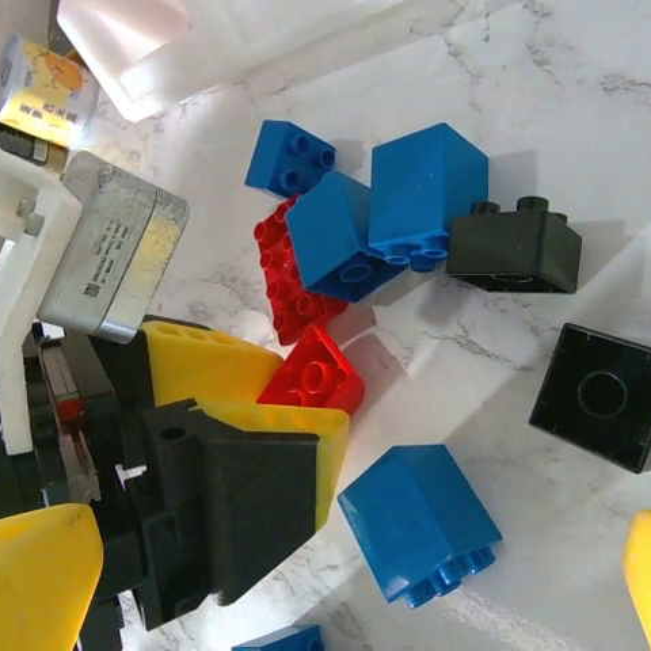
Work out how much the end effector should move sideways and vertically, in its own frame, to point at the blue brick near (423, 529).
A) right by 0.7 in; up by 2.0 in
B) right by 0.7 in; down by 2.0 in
B
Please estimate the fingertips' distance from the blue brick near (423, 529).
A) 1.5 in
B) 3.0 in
B
